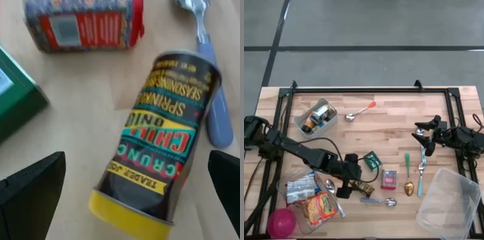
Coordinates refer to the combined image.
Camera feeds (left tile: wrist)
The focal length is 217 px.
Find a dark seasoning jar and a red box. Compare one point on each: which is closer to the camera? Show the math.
Dark seasoning jar: pixel (165, 150), depth ≈ 11.6 cm
Red box: pixel (82, 24), depth ≈ 16.0 cm
Comparison: 11.6 < 16.0
Closer to the camera: dark seasoning jar
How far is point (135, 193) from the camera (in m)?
0.11
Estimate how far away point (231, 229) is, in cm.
15.1
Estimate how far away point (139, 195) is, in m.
0.11
